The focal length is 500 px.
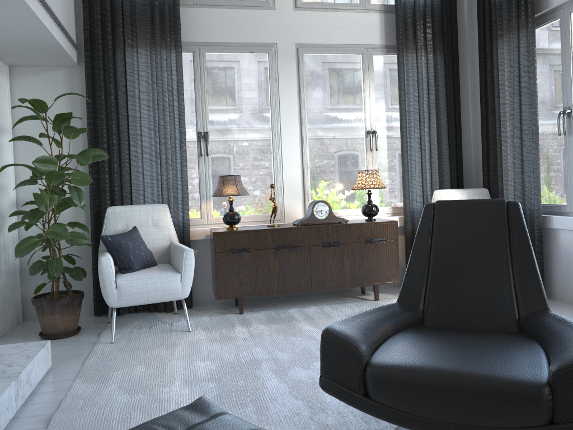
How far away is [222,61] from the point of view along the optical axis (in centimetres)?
401

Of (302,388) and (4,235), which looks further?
(4,235)

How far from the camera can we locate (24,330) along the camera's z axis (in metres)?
3.43

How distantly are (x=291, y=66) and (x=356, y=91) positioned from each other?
23.8 inches

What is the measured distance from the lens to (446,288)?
6.36ft

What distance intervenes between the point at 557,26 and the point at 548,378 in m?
3.05

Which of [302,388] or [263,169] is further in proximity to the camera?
[263,169]

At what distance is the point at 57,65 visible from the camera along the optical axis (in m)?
3.70

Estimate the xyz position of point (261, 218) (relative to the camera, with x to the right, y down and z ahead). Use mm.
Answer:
(-208, 188, 4049)

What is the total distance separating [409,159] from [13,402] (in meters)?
3.27

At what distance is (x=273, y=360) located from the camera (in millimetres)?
2569

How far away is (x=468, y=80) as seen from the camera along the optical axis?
4433 mm

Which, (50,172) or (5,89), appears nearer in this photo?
(50,172)

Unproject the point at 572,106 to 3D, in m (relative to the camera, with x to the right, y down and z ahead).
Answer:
(1.97, -0.61, 3.41)

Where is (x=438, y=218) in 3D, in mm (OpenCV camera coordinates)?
(627, 97, 2047)

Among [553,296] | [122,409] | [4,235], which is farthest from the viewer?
[553,296]

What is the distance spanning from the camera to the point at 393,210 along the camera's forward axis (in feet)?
14.1

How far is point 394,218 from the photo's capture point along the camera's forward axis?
422 cm

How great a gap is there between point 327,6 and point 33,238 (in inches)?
113

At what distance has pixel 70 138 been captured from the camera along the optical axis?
10.0 feet

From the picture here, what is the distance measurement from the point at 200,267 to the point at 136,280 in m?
0.91

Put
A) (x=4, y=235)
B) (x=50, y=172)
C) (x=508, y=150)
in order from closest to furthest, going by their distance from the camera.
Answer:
(x=50, y=172) → (x=4, y=235) → (x=508, y=150)

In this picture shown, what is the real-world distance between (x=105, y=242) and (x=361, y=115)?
2.31 meters
